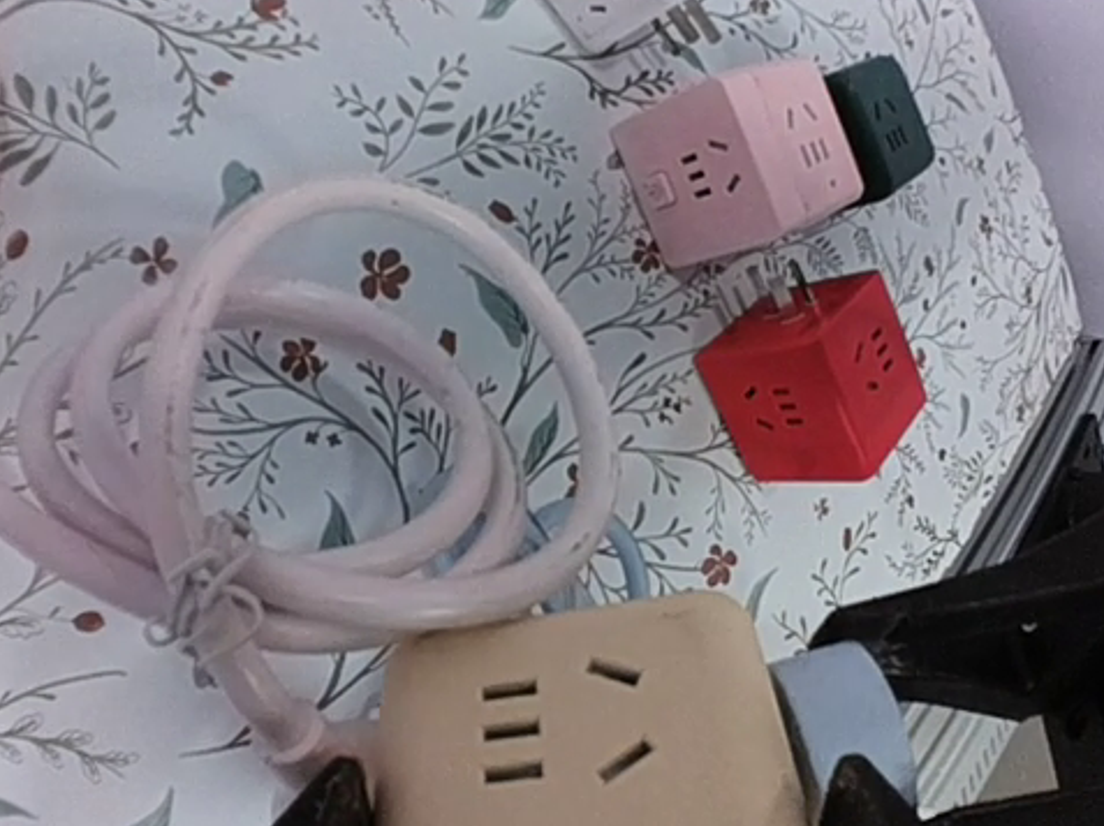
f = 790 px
<question>To push the red cube at x=811, y=375 off the farther of the photo's left and right edges, which side of it do I poke, right or left?</question>
<answer>right</answer>
<question>Would the centre of the photo get closer to the red cube at x=811, y=375 if the red cube at x=811, y=375 were nudged slightly leftward?</question>
<answer>yes</answer>
